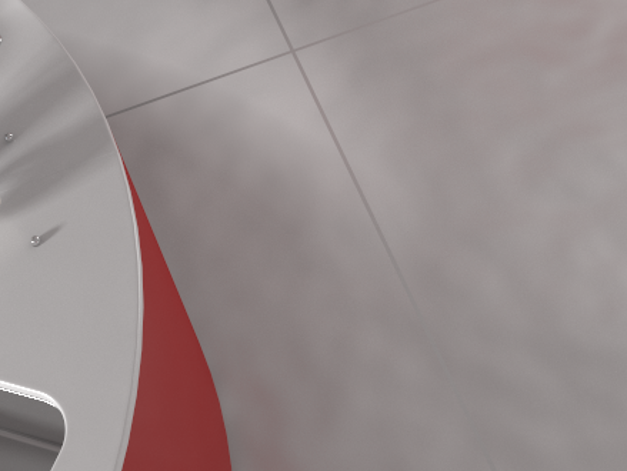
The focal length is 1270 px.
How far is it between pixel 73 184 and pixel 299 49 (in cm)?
142

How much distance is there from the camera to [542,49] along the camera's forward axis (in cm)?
330

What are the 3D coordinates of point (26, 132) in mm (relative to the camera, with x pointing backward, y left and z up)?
(-2193, 497, 180)

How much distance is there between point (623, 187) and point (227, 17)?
3.97ft

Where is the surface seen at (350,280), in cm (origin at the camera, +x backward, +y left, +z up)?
(-298, -9, -10)

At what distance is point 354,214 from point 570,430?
2.45 feet

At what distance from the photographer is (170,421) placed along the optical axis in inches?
82.4

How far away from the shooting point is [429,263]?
2975mm

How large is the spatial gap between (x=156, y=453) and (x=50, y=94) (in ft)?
2.20

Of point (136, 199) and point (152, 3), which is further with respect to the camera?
point (152, 3)

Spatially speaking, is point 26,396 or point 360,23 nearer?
point 26,396

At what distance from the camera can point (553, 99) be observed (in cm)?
320

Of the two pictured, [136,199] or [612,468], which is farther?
[612,468]

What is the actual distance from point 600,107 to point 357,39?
68cm

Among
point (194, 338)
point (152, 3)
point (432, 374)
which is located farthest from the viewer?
point (152, 3)

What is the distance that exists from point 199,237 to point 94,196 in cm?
102

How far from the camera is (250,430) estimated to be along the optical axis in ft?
9.18

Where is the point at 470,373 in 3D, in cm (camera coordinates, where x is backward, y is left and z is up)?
(-280, -34, -30)

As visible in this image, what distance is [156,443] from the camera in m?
2.00

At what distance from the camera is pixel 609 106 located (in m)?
3.16

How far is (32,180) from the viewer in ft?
6.99

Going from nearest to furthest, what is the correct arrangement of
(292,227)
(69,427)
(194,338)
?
(69,427) < (194,338) < (292,227)

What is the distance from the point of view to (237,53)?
11.3 feet
